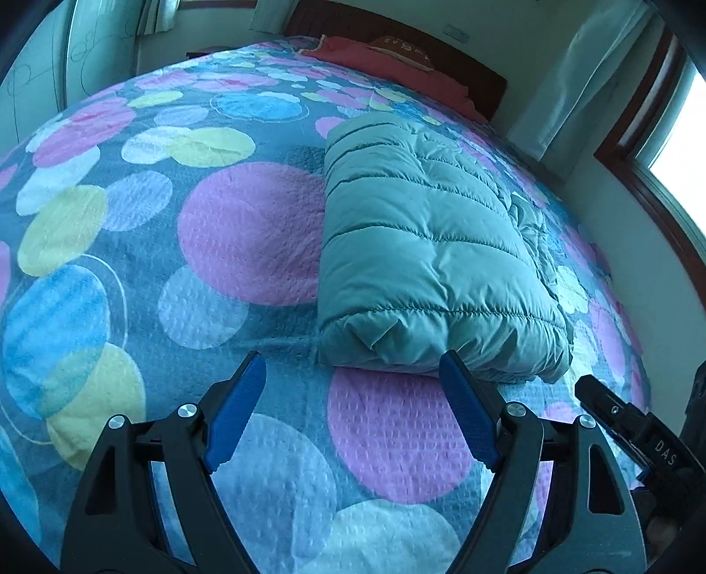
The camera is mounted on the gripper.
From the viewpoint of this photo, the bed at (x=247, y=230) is 19.9 cm away.
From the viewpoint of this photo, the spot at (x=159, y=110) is 25.7 cm away.
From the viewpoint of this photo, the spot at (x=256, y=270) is 18.3 cm away.
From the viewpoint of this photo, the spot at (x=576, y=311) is 33.6 cm away.
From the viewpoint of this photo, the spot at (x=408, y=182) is 18.0 cm away.
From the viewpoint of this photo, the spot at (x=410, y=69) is 103.6 cm away.
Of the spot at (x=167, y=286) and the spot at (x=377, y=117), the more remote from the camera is the spot at (x=377, y=117).
